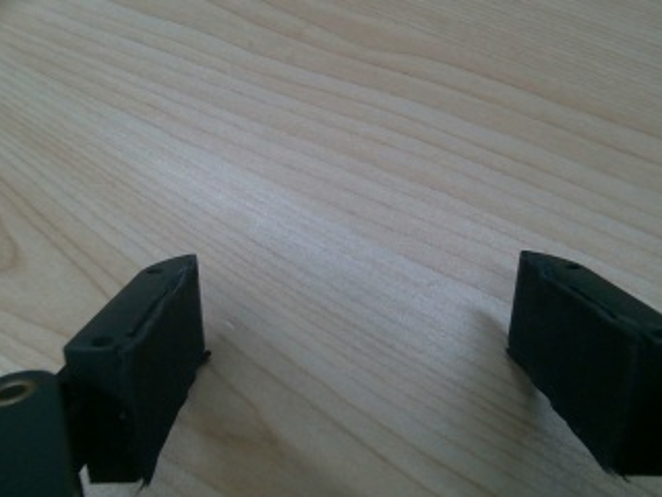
Give the depth of the spot at 406,361 relative to the camera.
[A] 45.5 cm [B] 5.0 cm [C] 21.7 cm [D] 10.4 cm
D
How far does the spot at 94,36 lie from the point of view of this shot?
[A] 33.0 cm [B] 16.0 cm [C] 23.0 cm [D] 47.4 cm
B
Estimate the camera's range to the spot at 396,462.
[A] 9.3 cm [B] 4.3 cm
A
